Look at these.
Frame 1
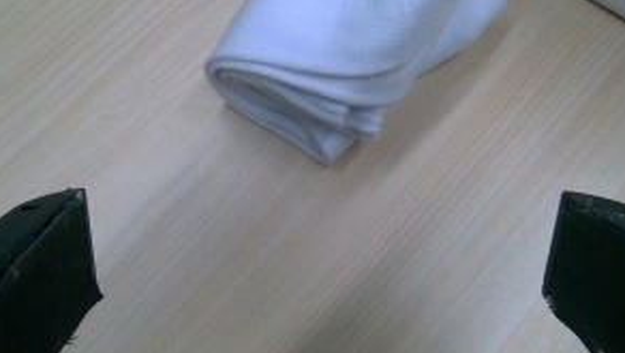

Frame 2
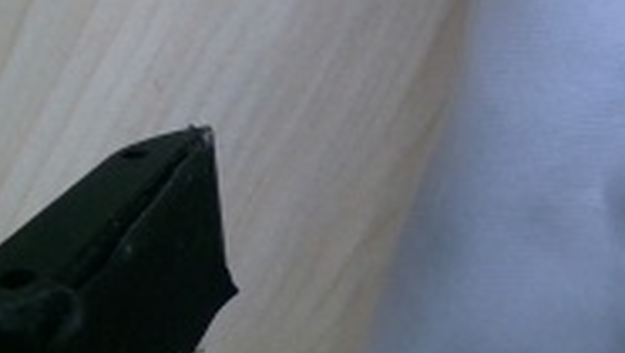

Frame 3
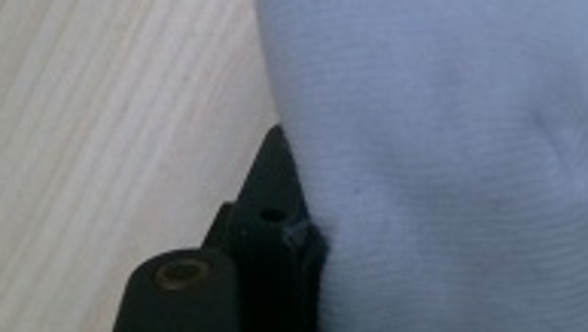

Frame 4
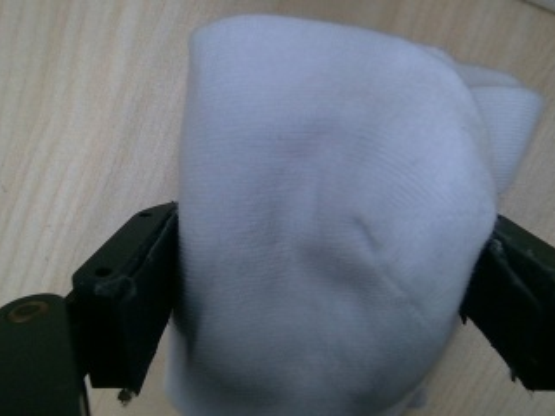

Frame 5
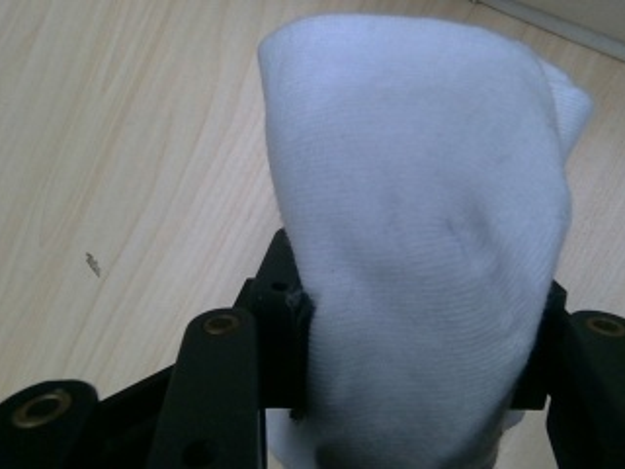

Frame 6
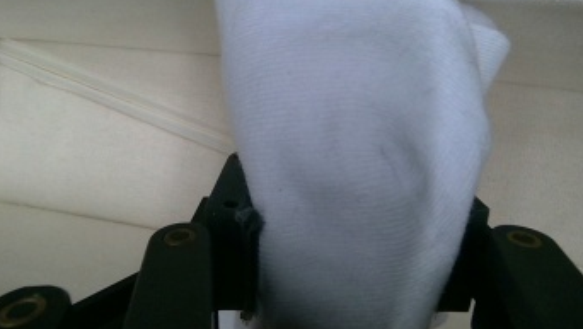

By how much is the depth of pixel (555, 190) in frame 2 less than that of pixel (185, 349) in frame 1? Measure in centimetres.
5.2 centimeters
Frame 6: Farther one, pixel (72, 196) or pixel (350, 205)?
Pixel (72, 196)
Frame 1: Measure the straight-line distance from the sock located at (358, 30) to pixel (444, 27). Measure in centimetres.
3.8 centimeters
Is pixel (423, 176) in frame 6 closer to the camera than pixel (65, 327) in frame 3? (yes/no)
Yes
